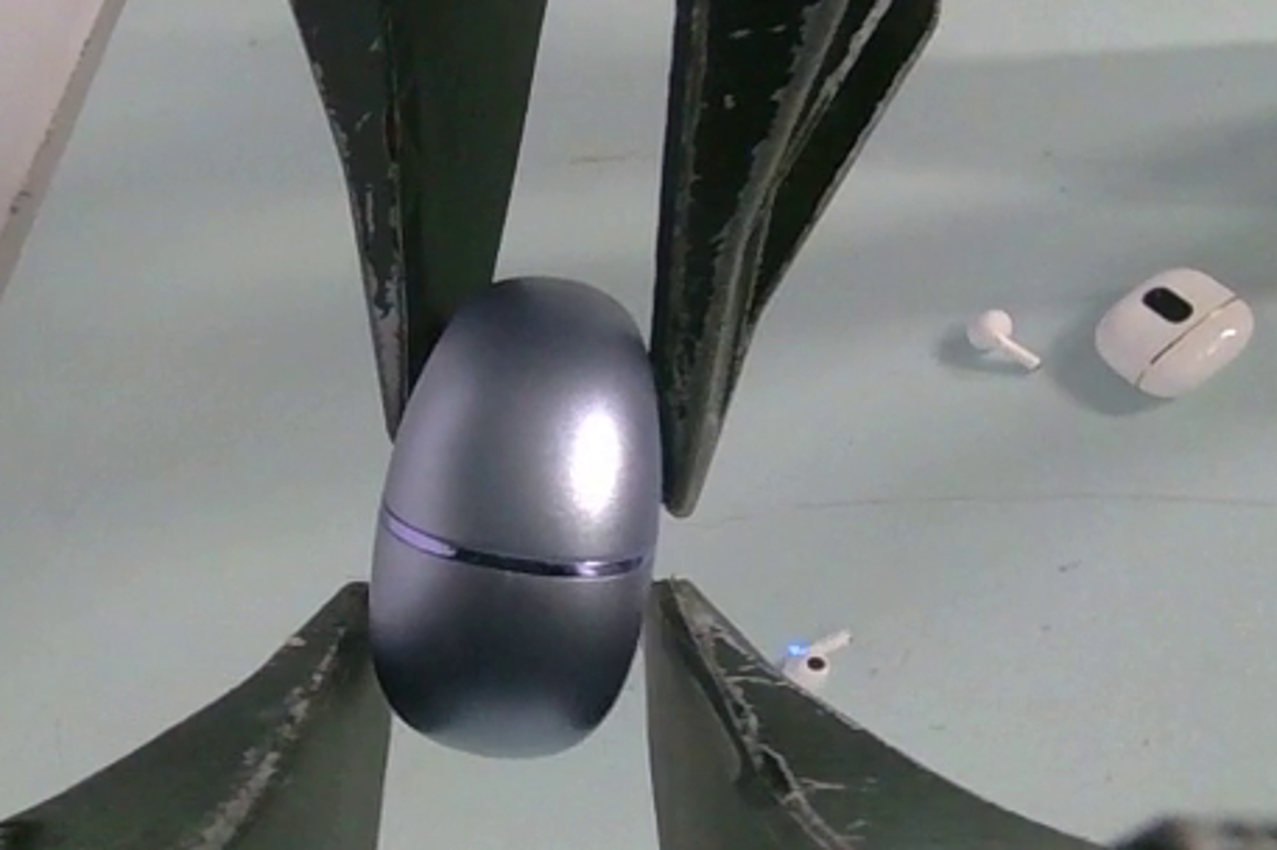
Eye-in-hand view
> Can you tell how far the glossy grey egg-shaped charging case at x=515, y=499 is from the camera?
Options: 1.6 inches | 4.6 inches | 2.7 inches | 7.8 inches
4.6 inches
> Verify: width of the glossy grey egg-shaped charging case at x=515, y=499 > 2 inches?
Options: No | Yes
No
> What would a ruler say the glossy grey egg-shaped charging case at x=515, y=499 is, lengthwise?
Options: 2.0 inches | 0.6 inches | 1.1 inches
2.0 inches
